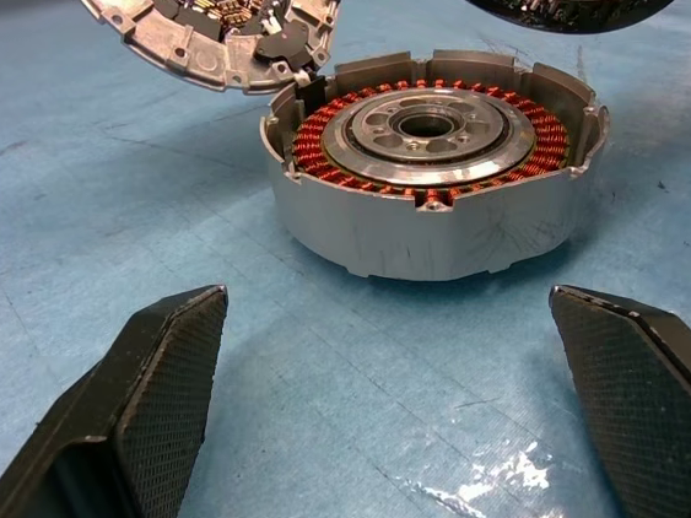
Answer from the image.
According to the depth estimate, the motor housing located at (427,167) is 4.9 in from the camera.
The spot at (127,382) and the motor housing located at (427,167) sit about 3.5 in from each other.
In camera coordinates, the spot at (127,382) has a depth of 2.6 in.
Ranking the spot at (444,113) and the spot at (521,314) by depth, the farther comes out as the spot at (444,113).
